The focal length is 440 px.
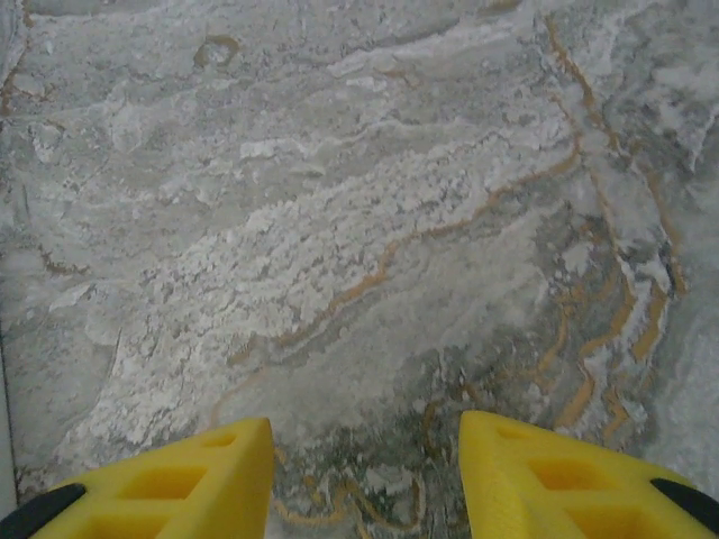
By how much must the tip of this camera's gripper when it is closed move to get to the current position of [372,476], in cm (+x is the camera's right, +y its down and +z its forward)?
(0.2, 1.6, 1.5)

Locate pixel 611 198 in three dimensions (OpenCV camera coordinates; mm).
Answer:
(62, -18, 109)

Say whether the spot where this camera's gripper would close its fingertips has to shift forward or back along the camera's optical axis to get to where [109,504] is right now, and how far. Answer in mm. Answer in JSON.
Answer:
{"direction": "back", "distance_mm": 34}

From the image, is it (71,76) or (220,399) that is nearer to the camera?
(220,399)

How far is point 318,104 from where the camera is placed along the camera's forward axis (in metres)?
0.126

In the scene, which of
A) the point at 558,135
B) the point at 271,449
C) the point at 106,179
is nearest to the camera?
the point at 271,449

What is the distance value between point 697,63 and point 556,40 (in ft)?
0.113

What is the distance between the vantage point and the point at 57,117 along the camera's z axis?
141mm

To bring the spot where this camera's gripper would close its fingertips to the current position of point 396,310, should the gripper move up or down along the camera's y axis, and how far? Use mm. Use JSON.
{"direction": "up", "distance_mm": 25}

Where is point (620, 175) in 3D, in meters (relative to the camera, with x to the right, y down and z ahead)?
(0.065, -0.024, 0.109)

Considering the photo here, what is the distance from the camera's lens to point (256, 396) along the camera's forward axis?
0.381ft

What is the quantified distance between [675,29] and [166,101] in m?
0.143

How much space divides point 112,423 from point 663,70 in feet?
0.574

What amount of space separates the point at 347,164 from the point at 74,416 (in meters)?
0.106

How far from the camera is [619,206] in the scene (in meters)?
0.108

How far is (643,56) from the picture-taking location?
0.112 m

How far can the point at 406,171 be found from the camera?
11.9 cm

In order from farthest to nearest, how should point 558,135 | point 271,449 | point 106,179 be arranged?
point 106,179
point 558,135
point 271,449

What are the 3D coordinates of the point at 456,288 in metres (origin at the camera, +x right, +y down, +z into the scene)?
(0.024, 0.005, 0.112)

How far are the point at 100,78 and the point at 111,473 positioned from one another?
12.7cm

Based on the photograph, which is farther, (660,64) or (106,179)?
(106,179)

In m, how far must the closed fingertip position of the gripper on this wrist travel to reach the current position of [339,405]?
0.020

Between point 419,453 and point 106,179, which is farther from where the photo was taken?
point 106,179

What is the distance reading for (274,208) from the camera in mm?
124

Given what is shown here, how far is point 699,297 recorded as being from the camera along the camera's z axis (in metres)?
0.102

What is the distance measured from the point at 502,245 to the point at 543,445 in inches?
2.05

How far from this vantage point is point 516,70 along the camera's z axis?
118 mm
